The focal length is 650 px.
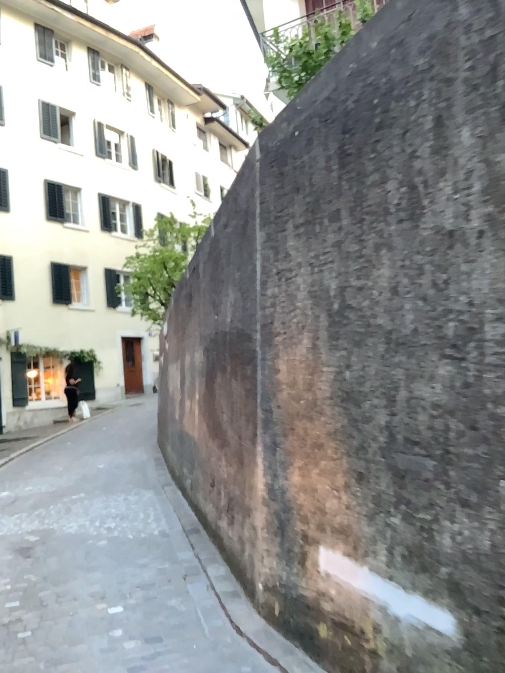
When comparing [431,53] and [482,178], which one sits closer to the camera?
[482,178]

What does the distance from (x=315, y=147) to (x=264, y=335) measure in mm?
1095

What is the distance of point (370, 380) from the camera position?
9.02 ft

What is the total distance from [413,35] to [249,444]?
2.40 meters

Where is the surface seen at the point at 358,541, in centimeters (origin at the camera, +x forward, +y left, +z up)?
(275, -44, -86)

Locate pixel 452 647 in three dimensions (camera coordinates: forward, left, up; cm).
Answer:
(220, -67, -104)

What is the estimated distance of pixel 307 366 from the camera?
327 cm

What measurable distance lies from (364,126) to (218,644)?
2.63m

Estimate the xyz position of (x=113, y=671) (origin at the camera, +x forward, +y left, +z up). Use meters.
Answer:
(3.17, 0.67, -1.60)

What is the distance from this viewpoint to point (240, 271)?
14.6 feet

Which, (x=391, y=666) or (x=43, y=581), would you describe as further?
(x=43, y=581)

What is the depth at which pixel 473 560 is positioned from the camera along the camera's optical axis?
84.0 inches

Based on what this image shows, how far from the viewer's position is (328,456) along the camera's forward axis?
3.03 m

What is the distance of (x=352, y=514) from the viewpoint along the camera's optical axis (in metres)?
2.81

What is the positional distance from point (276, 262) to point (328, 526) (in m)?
1.47

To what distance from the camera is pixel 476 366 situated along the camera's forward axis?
217 centimetres

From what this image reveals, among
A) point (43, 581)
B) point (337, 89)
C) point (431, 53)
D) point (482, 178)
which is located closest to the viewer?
point (482, 178)

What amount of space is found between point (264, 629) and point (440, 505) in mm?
1584

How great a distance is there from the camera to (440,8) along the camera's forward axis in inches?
95.6

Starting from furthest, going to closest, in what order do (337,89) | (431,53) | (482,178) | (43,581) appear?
1. (43,581)
2. (337,89)
3. (431,53)
4. (482,178)

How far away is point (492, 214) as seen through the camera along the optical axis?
2.13 m

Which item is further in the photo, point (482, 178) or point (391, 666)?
point (391, 666)

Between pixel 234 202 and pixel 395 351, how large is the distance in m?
2.64
